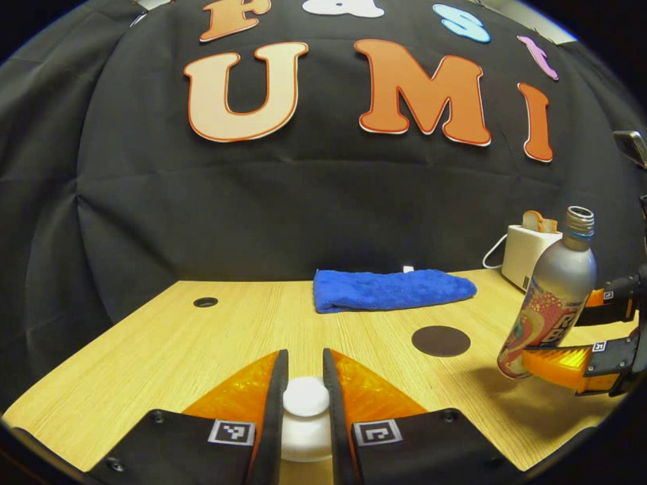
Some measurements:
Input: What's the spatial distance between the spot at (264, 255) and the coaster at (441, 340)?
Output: ~44.9 centimeters
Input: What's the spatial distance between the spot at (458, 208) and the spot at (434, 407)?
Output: ~55.0 centimeters
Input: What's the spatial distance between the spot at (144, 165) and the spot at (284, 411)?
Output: ~66.3 centimeters
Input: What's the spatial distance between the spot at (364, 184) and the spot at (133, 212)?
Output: ~58.3 centimeters
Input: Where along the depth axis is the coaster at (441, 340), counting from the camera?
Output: ~33.6 centimeters
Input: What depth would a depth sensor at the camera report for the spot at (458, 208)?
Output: ~59.7 centimeters
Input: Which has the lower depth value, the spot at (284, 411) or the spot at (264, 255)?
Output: The spot at (284, 411)
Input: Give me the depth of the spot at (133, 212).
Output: ~51.0 centimeters
